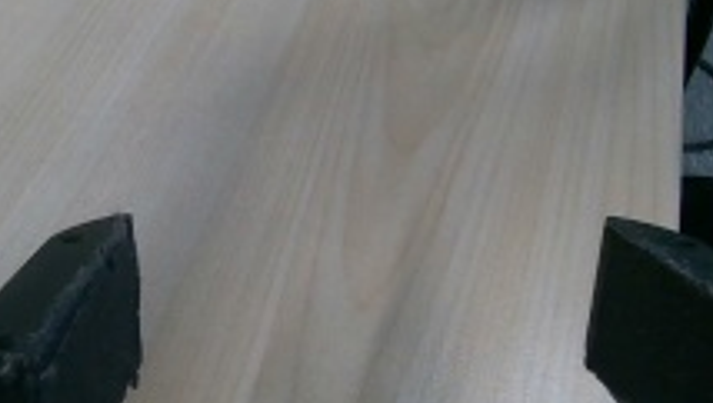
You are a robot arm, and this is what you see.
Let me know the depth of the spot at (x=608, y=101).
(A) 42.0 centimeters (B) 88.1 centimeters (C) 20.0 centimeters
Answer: C
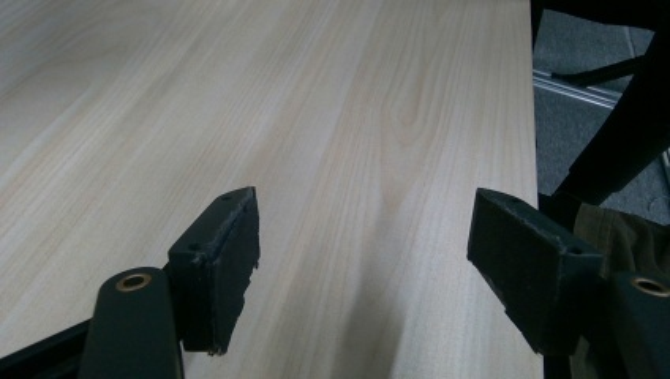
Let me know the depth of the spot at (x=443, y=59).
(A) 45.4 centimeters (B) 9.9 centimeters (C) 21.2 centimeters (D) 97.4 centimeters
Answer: C
